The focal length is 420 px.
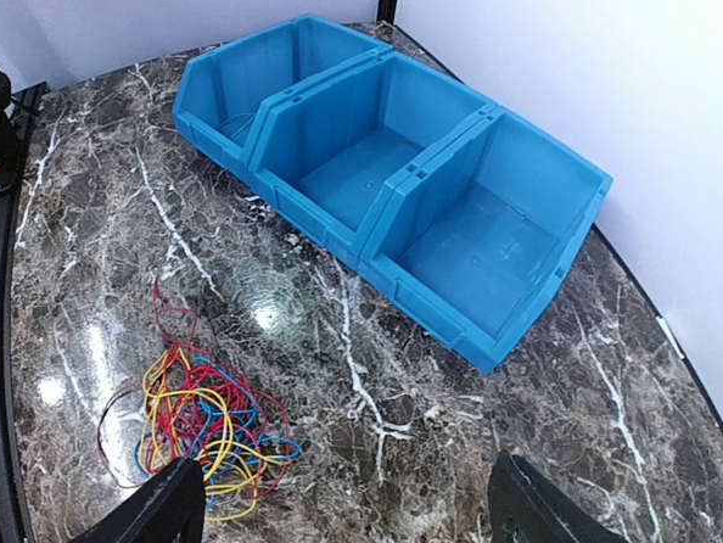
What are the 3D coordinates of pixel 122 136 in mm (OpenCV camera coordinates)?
(-335, -190, 500)

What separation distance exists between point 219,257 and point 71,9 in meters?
0.57

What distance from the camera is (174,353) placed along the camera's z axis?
0.35 meters

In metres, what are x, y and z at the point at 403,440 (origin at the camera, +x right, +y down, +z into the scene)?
(0.036, 0.142, 0.332)

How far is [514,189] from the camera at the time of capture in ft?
1.57

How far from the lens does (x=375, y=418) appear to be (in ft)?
1.12

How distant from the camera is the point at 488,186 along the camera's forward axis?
501 mm

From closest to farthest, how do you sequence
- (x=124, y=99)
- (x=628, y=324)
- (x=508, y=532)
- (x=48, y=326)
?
(x=508, y=532)
(x=48, y=326)
(x=628, y=324)
(x=124, y=99)

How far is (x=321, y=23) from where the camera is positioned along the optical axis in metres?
0.50

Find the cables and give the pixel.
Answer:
(205, 423)

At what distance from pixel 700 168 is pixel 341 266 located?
424mm

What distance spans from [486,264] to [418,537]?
283 mm

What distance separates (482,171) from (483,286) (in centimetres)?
15.7

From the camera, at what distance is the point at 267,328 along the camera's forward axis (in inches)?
14.75

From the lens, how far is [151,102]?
54.7 cm

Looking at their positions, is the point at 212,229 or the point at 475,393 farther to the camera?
the point at 212,229

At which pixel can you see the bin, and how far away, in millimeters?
[377, 206], 344 millimeters

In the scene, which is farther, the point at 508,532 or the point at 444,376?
the point at 444,376

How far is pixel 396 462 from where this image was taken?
12.66 inches
